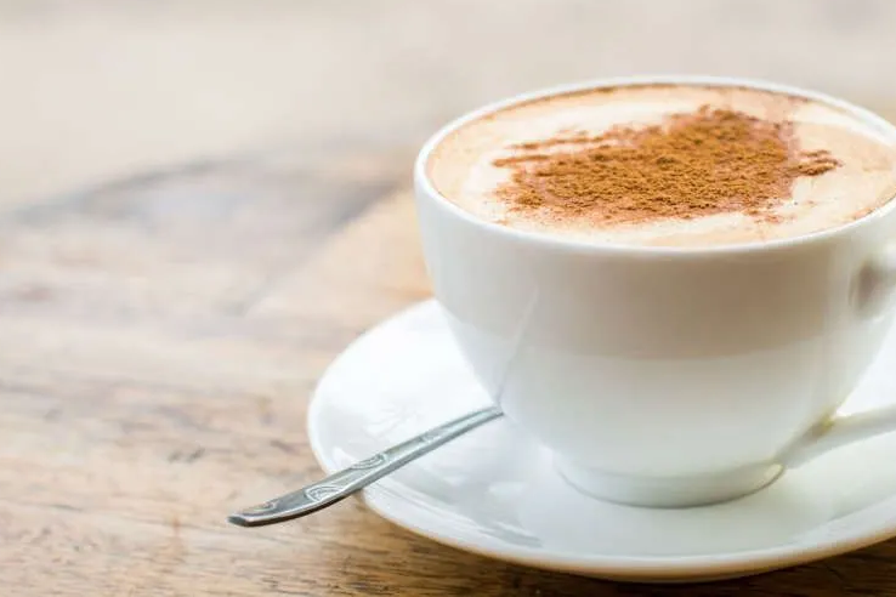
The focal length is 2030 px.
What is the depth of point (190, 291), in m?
0.516
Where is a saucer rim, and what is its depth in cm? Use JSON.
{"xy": [698, 561], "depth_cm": 35.2}
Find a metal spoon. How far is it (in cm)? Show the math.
Location: (358, 475)
Endpoints: (234, 524), (500, 411)
Apparent size = √((500 − 234)² + (524 − 411)²) = 289 px
Physical size ≈ 5.5 cm
Distance from the camera = focal length × physical size / apparent size = 2030 × 5.5 / 289 = 38.6 cm
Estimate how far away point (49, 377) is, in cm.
47.1
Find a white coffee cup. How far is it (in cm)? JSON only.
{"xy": [698, 331], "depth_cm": 36.5}
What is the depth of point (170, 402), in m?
0.456
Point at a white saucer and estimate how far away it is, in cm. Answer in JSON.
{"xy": [642, 540], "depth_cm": 37.8}
